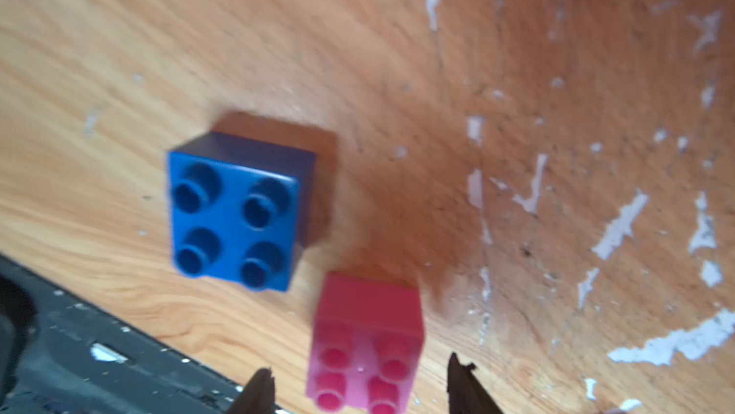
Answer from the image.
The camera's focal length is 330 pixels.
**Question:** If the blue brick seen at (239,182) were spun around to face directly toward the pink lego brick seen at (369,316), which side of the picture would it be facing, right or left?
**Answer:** Right.

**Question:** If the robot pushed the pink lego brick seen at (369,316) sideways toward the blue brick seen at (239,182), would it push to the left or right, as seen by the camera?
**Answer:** Left.

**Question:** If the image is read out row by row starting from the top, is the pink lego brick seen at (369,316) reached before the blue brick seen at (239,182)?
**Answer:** No.

